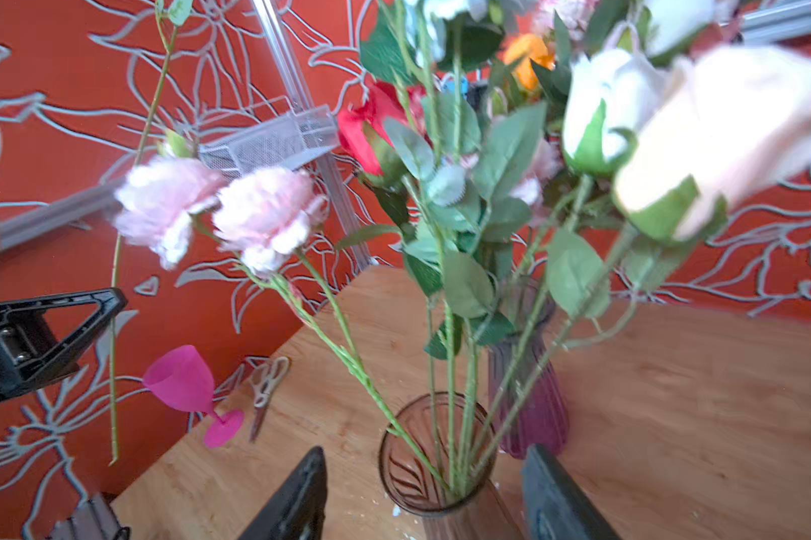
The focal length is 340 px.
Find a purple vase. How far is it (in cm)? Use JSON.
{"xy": [541, 425], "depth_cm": 42.9}
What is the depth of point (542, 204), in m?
0.24
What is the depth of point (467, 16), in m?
0.17
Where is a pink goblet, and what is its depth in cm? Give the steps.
Pixel: (178, 379)
Edge pixels: (162, 356), (226, 442)
Apparent span = sqrt((226 - 162)^2 + (442 - 356)^2) = 107 px
Real span ≈ 18.7 cm
Depth = focal length * real span / apparent span = 340 * 18.7 / 107 = 59.4 cm
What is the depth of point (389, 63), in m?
0.19
